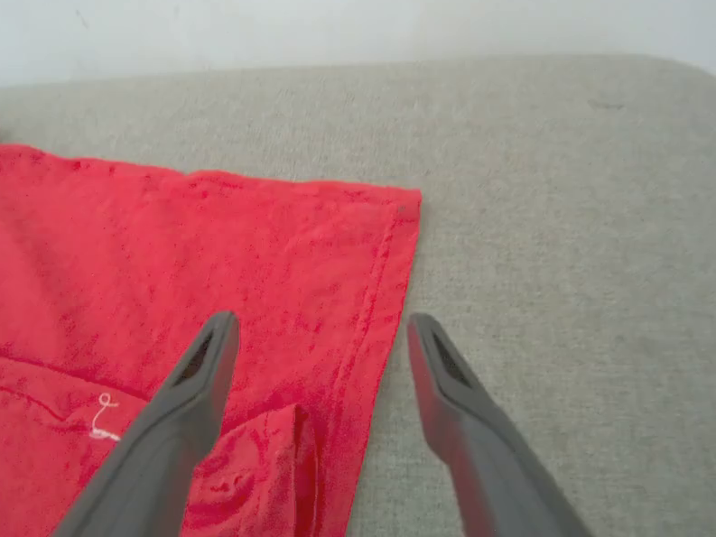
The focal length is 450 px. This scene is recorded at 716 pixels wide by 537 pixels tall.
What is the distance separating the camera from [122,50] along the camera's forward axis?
462 mm

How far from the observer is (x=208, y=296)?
0.204 meters

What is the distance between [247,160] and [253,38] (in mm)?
252

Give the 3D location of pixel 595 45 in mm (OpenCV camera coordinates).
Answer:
(226, -213, 435)

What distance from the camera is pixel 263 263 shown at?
0.701 feet

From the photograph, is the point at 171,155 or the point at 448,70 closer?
the point at 171,155

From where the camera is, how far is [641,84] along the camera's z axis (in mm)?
314

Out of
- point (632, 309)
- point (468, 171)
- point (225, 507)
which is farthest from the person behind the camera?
point (468, 171)

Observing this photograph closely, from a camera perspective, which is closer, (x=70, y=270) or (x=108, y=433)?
(x=108, y=433)

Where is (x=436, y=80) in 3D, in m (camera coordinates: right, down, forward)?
(0.055, -0.133, 0.319)

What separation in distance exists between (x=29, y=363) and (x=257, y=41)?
0.384 meters

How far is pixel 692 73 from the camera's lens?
0.333 m

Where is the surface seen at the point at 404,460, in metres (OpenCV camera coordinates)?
(0.017, 0.071, 0.166)

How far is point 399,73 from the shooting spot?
0.327 metres

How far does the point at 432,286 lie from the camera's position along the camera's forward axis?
0.207m

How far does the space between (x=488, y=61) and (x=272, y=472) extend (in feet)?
1.041

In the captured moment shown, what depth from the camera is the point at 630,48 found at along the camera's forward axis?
0.435 m

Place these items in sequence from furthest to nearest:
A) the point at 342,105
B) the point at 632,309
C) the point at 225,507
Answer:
the point at 342,105 > the point at 632,309 > the point at 225,507

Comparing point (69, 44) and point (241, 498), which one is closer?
point (241, 498)

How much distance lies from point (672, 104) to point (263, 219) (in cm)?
27.5

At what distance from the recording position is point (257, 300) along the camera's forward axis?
201 mm

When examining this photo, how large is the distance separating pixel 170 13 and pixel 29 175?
259 mm

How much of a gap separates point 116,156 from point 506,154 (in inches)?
9.49
